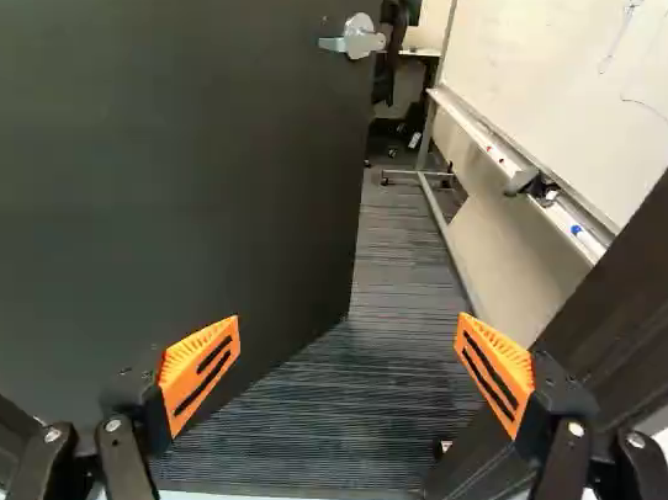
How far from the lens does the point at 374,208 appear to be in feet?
6.584

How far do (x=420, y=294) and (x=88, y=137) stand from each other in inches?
51.64

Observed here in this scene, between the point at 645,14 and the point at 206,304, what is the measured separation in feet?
3.749

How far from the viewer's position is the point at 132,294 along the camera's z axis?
0.595 metres

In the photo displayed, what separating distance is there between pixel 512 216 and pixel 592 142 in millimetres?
560

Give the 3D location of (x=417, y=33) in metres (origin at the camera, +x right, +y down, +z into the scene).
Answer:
(0.824, -2.147, 2.914)

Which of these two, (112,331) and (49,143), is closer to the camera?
(49,143)

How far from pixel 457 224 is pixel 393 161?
116.7 cm

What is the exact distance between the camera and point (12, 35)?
0.336 metres

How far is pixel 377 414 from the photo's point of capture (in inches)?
38.95

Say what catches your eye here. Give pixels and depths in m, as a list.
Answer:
- dark floor (397, 340): 1.212 m
- whiteboard (588, 58): 0.704 m
- frame post (619, 304): 0.283 m
- metal handle (356, 40): 0.567 m

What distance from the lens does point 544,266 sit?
99.2 centimetres

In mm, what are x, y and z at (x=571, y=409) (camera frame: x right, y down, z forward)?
(90, 61, 107)

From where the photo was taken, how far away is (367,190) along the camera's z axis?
2.209 metres

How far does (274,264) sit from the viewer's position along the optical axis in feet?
2.709

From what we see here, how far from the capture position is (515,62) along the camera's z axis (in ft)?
3.340

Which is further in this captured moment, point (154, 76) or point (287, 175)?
point (287, 175)
